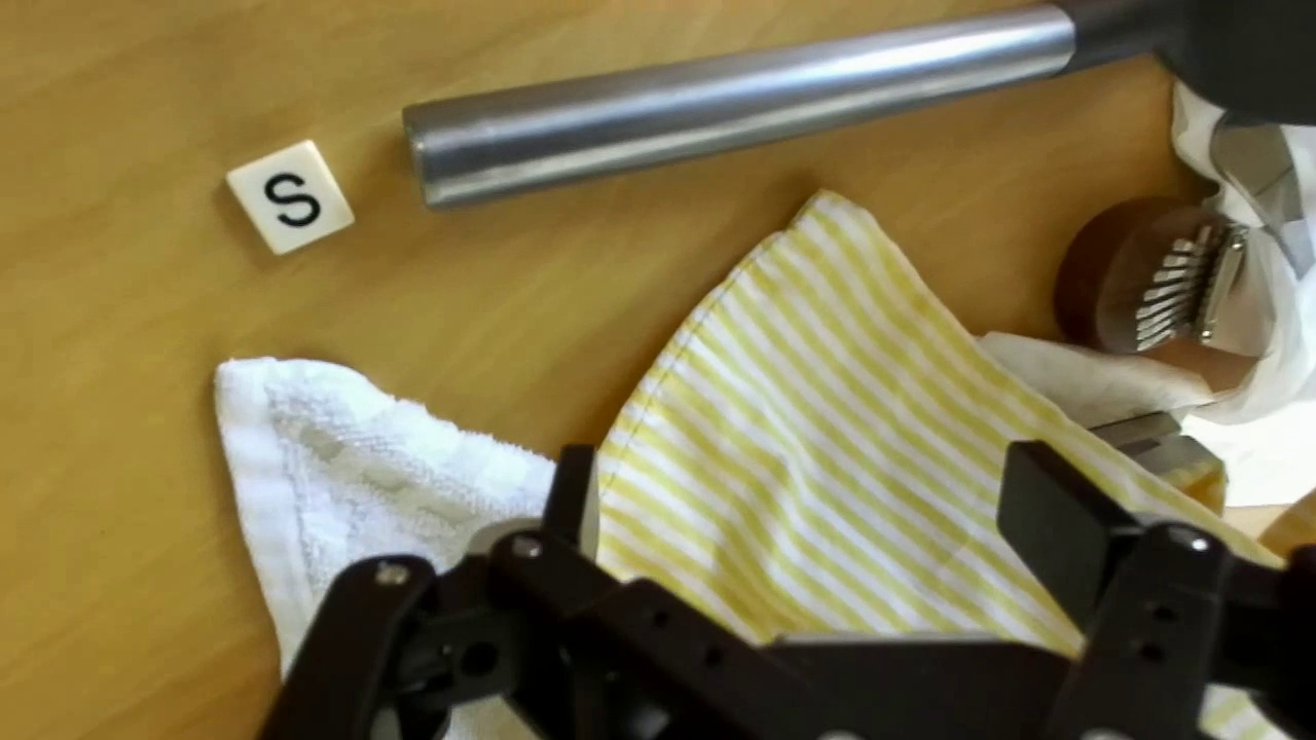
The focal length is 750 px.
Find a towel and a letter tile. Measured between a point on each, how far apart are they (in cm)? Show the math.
Towel: at (823, 411), depth ~ 22.2 cm
Letter tile: at (290, 198), depth ~ 15.9 cm
Offset across the image ~ 13.4 cm
Depth offset = 22.2 - 15.9 = 6.3 cm
Straight-line distance = sqrt(offset across the image**2 + depth offset**2) = sqrt(13.4**2 + 6.3**2) = 14.8 cm
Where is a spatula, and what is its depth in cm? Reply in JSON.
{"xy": [740, 103], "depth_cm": 16.2}
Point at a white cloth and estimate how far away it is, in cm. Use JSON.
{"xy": [391, 474], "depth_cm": 18.2}
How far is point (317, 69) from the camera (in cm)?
15.3
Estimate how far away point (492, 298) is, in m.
0.187
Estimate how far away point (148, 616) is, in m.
0.189
